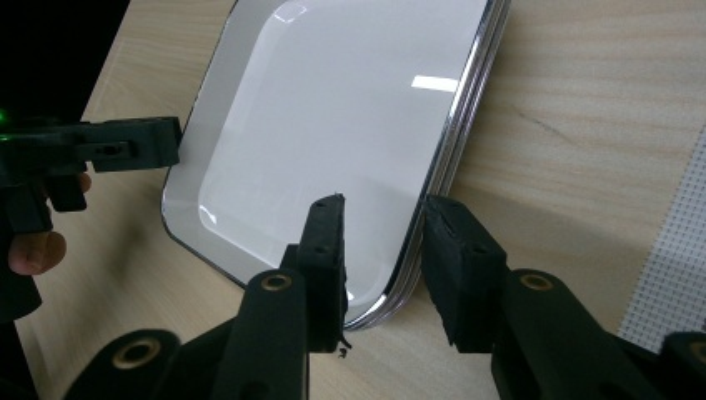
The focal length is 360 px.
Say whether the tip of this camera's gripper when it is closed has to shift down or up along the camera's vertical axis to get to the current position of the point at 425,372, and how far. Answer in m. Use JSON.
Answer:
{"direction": "down", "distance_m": 0.052}

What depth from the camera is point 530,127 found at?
0.413 feet

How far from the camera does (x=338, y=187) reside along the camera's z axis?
0.536ft

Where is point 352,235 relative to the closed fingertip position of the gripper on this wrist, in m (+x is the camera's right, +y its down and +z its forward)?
(-0.009, 0.006, 0.038)

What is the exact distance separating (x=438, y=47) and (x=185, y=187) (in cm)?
15.6

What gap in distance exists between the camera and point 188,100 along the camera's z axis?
270 mm

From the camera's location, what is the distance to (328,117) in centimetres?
17.5

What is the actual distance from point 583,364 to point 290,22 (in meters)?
0.210

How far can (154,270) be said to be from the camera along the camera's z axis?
0.798 ft

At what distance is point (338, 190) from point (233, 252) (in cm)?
6.8

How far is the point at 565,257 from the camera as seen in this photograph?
0.111 meters

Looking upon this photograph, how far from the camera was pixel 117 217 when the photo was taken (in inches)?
11.51

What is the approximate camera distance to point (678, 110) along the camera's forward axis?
0.103 metres

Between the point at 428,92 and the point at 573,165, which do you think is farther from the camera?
the point at 428,92

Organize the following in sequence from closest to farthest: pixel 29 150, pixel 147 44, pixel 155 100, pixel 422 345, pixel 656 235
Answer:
pixel 656 235, pixel 422 345, pixel 29 150, pixel 155 100, pixel 147 44

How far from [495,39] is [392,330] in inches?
4.12

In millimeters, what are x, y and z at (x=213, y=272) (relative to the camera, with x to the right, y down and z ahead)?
(-79, 41, 207)

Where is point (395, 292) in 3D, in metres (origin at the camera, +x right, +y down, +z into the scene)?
(0.012, 0.024, 0.097)

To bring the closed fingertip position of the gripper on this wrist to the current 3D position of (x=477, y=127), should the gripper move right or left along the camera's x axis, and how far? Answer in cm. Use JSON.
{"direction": "right", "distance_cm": 3.9}

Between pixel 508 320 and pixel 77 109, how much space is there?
1.978ft

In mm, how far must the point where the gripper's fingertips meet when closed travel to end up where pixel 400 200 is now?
23

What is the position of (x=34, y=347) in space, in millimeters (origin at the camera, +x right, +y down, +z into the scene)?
(-286, 132, 323)

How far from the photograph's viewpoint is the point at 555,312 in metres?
0.062

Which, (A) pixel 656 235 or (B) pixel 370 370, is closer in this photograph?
(A) pixel 656 235

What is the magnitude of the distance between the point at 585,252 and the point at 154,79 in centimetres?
34.2

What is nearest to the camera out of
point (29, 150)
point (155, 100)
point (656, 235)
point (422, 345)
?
point (656, 235)

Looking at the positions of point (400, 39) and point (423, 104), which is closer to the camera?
point (423, 104)
